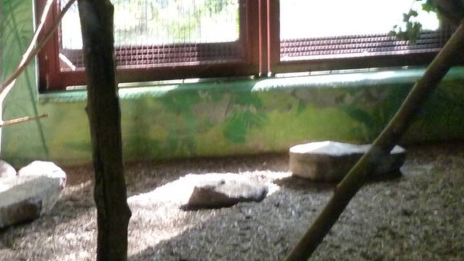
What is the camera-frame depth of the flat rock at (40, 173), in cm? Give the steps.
Edges: (19, 170), (66, 186)
True size parallel to the image plane ≈ 23.3 cm
Apparent size = √((66 - 19)² + (186 - 170)²) = 50 px
Focal length ≈ 900 px
Distance = focal length · true size / apparent size = 900 · 23.3 / 50 = 419.4 cm
